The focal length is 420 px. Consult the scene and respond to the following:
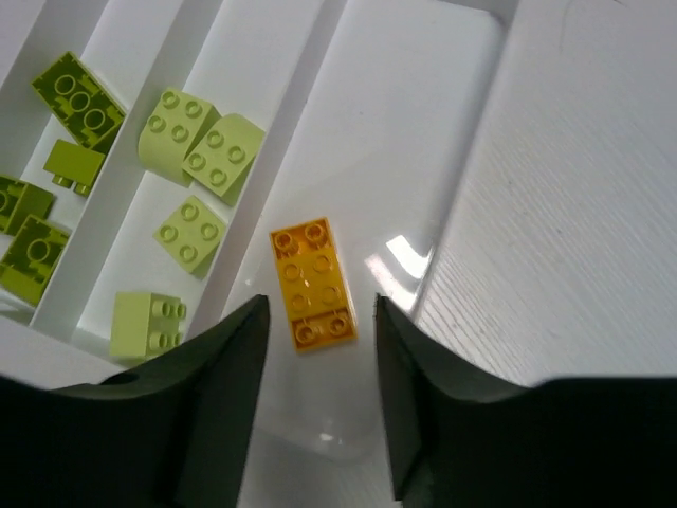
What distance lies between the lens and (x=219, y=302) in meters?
0.23

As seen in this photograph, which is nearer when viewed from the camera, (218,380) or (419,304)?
(218,380)

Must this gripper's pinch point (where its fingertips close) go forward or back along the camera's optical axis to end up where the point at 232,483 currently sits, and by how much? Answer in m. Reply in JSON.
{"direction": "back", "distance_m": 0.060}

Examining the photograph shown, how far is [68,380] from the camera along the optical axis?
234mm

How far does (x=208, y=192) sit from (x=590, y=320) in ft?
0.72

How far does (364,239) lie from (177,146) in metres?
0.12

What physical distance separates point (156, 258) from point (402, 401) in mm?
208

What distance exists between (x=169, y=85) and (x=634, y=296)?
0.936 feet

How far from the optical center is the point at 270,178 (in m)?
0.24

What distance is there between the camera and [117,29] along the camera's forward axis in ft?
0.90

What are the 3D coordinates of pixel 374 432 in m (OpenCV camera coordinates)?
(0.018, 0.088, 0.211)

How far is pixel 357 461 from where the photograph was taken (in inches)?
8.28

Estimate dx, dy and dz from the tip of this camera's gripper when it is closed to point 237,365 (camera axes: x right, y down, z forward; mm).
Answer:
(-16, 7, -58)

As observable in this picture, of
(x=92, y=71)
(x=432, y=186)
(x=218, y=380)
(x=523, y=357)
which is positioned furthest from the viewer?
(x=92, y=71)

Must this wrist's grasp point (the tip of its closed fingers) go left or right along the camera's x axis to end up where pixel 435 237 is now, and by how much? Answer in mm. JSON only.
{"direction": "right", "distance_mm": 59}

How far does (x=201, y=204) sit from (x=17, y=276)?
0.357ft

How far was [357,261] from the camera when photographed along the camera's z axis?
0.748 ft

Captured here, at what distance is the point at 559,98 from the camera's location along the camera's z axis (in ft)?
0.77

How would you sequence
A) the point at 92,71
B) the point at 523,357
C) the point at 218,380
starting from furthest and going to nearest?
1. the point at 92,71
2. the point at 523,357
3. the point at 218,380

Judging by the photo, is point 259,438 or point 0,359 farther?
point 0,359

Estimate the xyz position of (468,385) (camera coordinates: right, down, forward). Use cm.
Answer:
(2.4, 2.3, 7.6)

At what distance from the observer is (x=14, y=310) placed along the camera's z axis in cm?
23.8

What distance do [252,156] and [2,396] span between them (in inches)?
8.00

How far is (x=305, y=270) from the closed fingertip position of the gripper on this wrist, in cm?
6.4

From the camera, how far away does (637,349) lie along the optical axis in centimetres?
20.6

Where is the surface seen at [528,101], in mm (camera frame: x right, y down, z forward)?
(109, -92, 236)
